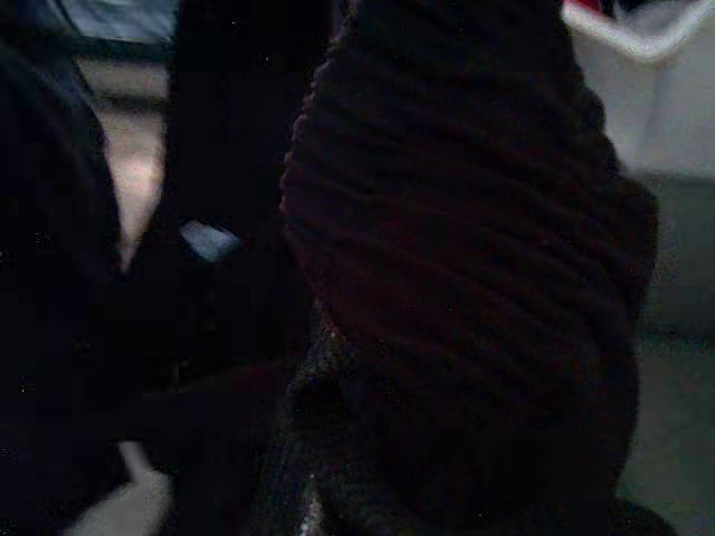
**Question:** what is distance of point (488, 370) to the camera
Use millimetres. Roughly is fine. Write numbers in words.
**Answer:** sixty-one millimetres

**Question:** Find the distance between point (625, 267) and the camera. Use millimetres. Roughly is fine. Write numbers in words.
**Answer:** seventy millimetres

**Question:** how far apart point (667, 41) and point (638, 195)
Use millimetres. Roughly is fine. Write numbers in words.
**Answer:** three hundred eighty-one millimetres

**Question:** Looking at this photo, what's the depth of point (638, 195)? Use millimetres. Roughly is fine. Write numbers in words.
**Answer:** seventy-two millimetres

